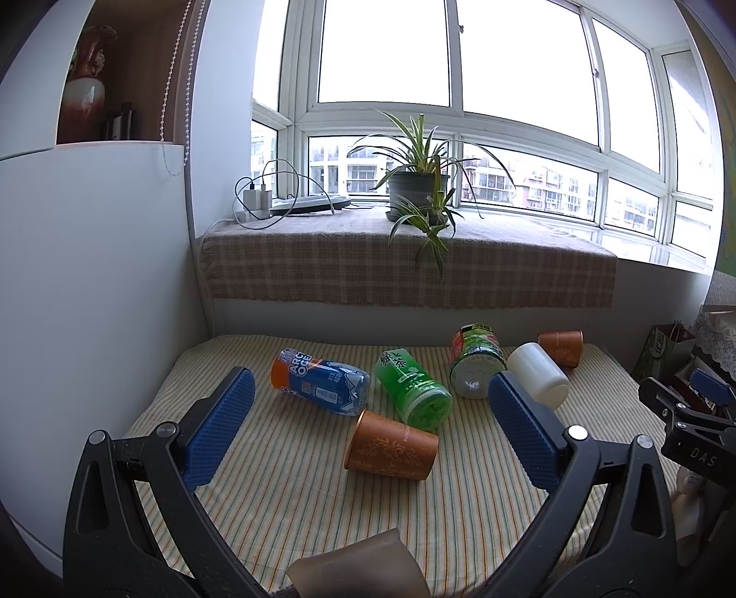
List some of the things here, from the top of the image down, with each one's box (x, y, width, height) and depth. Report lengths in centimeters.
- potted spider plant: [347, 112, 167, 114], 57.8 cm
- potted spider plant: [389, 155, 75, 125], 46.5 cm
- white power adapter: [242, 187, 30, 35], 66.4 cm
- brown paper cup: [537, 330, 46, 38], 40.2 cm
- white plastic container: [506, 343, 63, 67], 31.2 cm
- green plastic bottle: [374, 348, 79, 83], 29.8 cm
- brown paper cup: [344, 409, 94, 71], 24.0 cm

